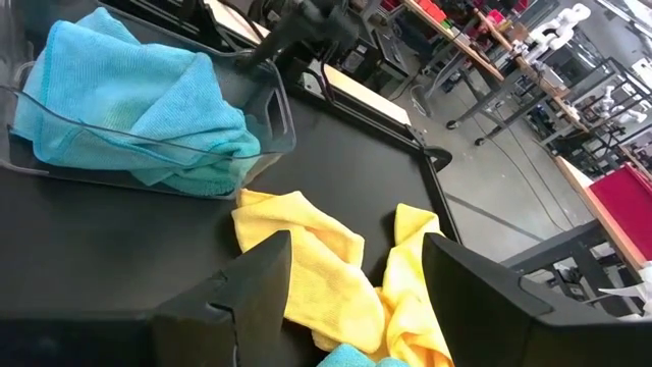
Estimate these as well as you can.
(1) After a 40 centimeters push forward along its pointing axis, is the end effector still shy of the cloth at column 381, row 320? Answer in JSON.
Solution: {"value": false}
(2) The blue towel at column 127, row 87 is to the right of the end effector, true? Answer in JSON.
Solution: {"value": false}
(3) Along the approach direction, how far must the gripper still advance to reach the blue towel at column 127, row 87 (centimeters)? Answer in JSON.
Solution: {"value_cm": 19.3}
(4) Right or left: which way to slide the gripper toward the cloth at column 381, row 320? Answer in JSON.
Solution: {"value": "right"}
(5) In the camera on the hand, the blue towel at column 127, row 87 is how much up or down from the gripper center line (centimeters)? Answer in JSON. Use signs: + is up.
Solution: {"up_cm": 3.7}
